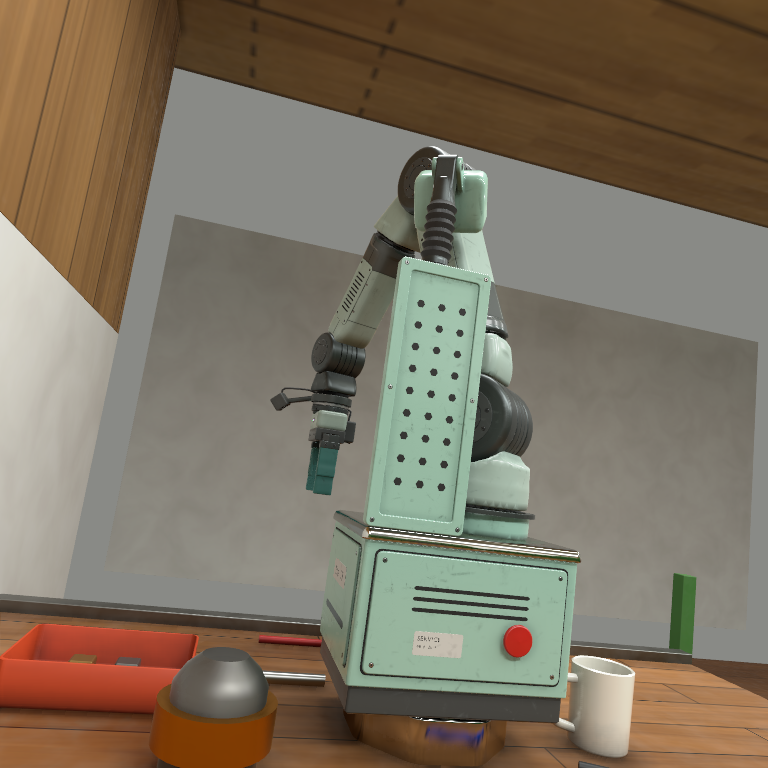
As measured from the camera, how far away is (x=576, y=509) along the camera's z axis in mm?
6236

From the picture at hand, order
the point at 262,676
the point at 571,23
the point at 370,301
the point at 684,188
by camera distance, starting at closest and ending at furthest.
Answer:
the point at 262,676, the point at 370,301, the point at 571,23, the point at 684,188

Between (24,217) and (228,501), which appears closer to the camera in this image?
(24,217)

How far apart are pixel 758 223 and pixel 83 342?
4.29 metres

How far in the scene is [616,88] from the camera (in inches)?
118.67

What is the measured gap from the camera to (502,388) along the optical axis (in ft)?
2.41

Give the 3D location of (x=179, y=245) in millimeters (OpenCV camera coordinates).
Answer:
(-1904, -1290, 5586)

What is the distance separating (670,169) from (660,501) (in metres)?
4.02

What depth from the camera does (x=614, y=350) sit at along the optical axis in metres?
6.57

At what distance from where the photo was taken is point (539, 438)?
6229mm

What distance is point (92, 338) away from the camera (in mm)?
2385

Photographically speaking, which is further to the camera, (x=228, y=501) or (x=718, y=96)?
(x=228, y=501)

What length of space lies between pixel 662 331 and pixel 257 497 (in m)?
4.75

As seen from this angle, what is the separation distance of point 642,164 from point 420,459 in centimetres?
364.2

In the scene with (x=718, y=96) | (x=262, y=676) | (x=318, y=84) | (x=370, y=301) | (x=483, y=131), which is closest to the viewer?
(x=262, y=676)

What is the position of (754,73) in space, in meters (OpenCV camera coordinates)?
(1.722, -1.443, 2.788)

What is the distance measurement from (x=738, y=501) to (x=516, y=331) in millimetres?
3210

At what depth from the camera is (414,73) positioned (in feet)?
10.20

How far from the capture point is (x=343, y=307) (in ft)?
3.28

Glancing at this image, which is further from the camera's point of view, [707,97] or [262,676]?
[707,97]

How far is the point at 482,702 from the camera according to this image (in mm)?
647

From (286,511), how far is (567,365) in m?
3.29

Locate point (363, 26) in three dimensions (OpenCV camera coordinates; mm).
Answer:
(-97, -1688, 2832)
